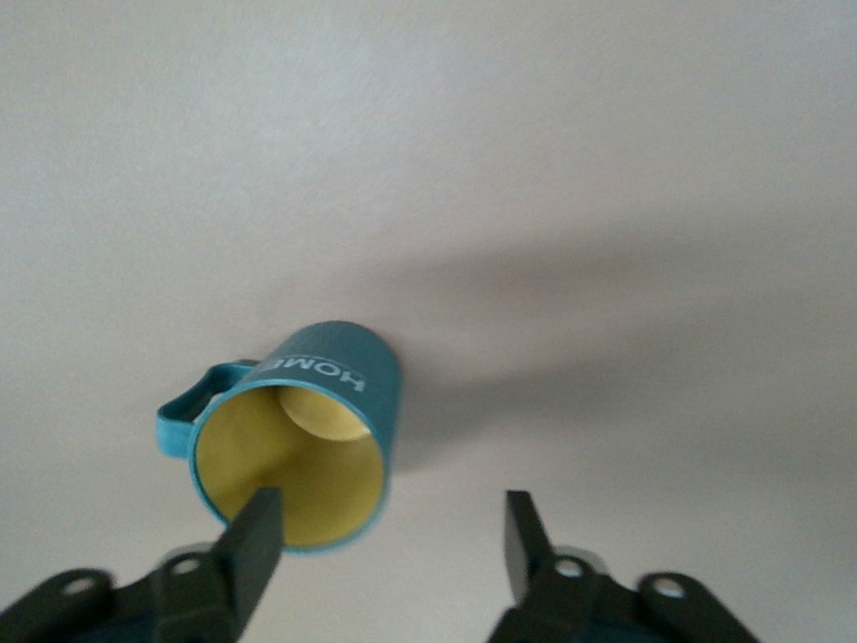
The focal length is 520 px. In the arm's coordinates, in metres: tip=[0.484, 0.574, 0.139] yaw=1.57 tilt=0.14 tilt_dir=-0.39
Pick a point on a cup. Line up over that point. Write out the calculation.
Cup: pixel (299, 421)
Where the gripper would land: (423, 368)
Error right in the image ≈ -0.070 m
Error up in the image ≈ -0.028 m
Image right, in the arm's axes = (cos(yaw), sin(yaw)) = (cos(1.57), sin(1.57)) = (0.001, 1.000)
Image up, in the arm's axes = (-sin(yaw), cos(yaw)) = (-1.000, 0.001)
Move = error right × image right + error up × image up = -0.070 × (0.001, 1.000) + (-0.028) × (-1.000, 0.001) = (0.028, -0.070) m
Goal = tip + move = (0.484, 0.574) + (0.028, -0.070) = (0.512, 0.504) m
Length of the move = √(0.028² + (-0.070)²) = 0.075 m
Lined up before moving (within 0.02 m)? 0.075 ≥ 0.02, so no
